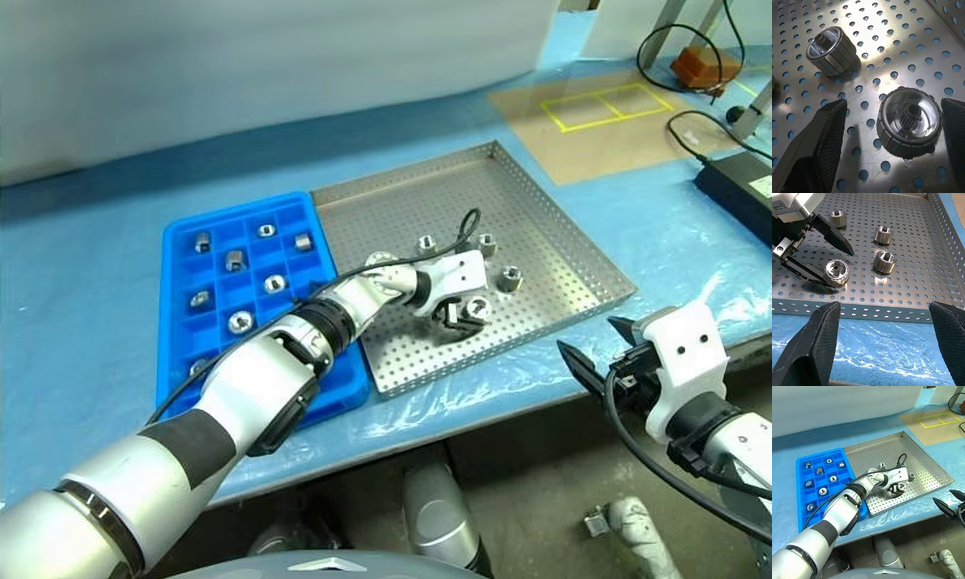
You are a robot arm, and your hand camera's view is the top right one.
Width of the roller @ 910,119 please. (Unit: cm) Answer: Width-wise, the roller @ 910,119 comes in at 3.6 centimetres.
